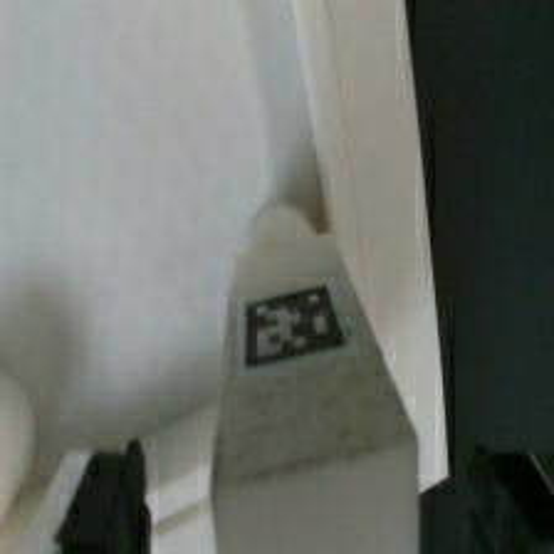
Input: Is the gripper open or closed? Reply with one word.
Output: Open
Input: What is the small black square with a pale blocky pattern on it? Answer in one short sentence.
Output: It is a printed fiducial marker, similar to a QR code.
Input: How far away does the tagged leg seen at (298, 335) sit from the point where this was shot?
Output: 0.087m.
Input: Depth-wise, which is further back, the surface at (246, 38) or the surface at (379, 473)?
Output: The surface at (246, 38).
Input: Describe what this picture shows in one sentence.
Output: A blurry close-up shows a pale, blocky object with a black-and-white square marker on it, set against white surfaces, with a dark area on the right and dark gripper parts at the bottom corners.
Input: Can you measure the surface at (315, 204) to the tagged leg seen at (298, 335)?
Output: 0.061m.
